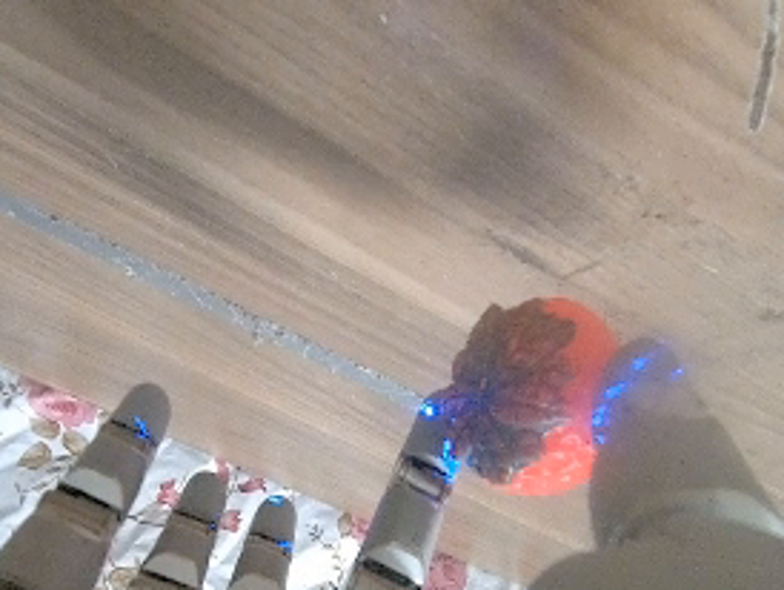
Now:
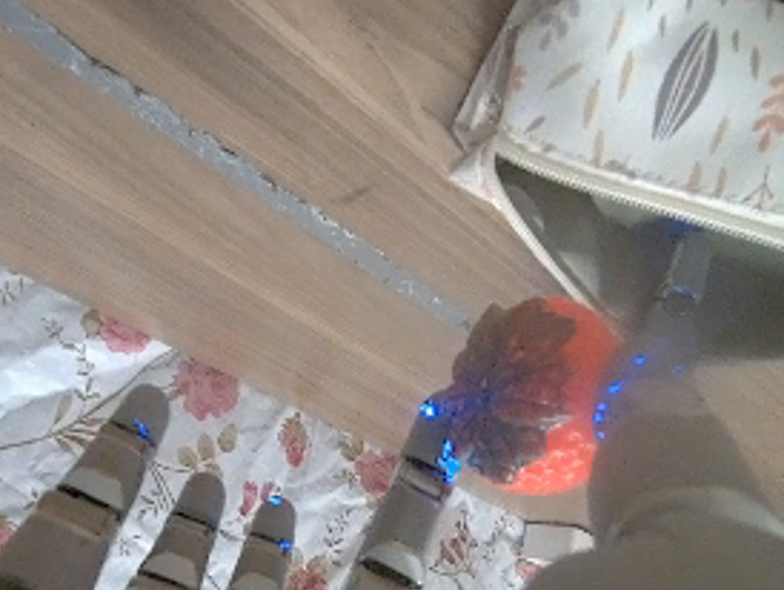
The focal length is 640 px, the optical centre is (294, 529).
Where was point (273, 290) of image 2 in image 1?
[536, 521]
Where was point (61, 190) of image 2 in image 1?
[363, 457]
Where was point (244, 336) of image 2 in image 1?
[490, 541]
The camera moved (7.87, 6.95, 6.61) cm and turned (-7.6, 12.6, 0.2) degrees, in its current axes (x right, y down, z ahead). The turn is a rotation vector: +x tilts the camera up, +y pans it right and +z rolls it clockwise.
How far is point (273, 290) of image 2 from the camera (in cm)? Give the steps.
Match in image 1: (536, 521)
Lens distortion: small, but non-square pixels can throw off triangulation
Depth ≈ 39.3 cm
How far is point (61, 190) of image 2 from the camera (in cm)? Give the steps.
Match in image 1: (363, 457)
Lens distortion: small, but non-square pixels can throw off triangulation
Depth ≈ 34.7 cm
